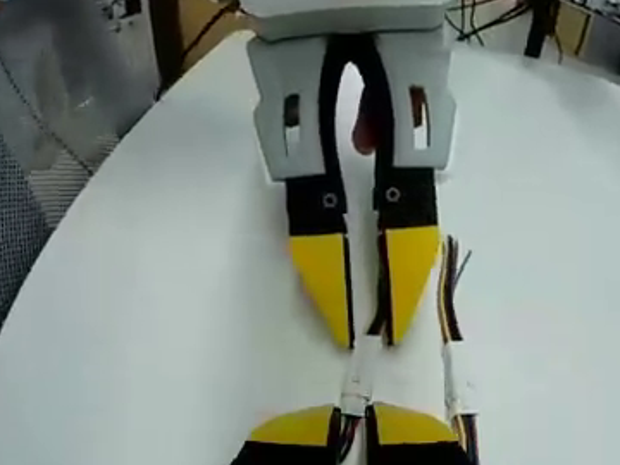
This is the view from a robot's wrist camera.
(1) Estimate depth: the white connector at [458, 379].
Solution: 12.5 cm.
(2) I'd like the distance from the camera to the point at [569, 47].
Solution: 293.8 cm.
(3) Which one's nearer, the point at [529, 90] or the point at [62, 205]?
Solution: The point at [62, 205].
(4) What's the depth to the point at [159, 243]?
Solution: 19.6 cm.
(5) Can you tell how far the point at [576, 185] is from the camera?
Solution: 23.0 cm.
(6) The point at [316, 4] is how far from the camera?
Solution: 10.6 cm.
